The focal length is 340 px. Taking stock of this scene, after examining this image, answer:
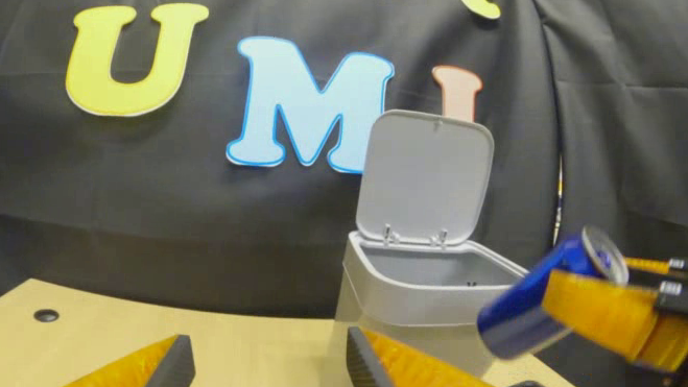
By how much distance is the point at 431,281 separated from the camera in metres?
0.511

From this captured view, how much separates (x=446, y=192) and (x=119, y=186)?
642 millimetres

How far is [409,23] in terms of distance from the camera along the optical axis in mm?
766

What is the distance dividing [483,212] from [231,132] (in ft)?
2.173

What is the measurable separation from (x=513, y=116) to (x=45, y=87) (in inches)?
48.58

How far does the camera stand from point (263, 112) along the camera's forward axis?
67.4 cm

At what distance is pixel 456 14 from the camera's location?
2.649 ft

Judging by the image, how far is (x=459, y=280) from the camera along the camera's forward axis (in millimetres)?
506

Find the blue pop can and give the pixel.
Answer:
(517, 318)

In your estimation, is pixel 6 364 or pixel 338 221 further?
pixel 338 221

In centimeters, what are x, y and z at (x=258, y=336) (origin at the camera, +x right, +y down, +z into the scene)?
(-16.7, 34.9, 63.7)

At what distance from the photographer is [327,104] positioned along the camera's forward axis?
0.712 meters

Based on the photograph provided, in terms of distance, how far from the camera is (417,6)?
0.772m

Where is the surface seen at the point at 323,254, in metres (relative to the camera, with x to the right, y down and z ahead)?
(-0.043, 0.153, 0.735)

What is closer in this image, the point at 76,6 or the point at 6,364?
the point at 6,364

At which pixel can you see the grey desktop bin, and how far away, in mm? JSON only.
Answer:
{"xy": [414, 288], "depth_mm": 313}

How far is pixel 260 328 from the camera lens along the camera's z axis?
67.2 cm

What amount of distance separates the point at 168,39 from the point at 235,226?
0.505 metres

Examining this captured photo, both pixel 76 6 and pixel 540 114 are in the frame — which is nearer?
pixel 76 6
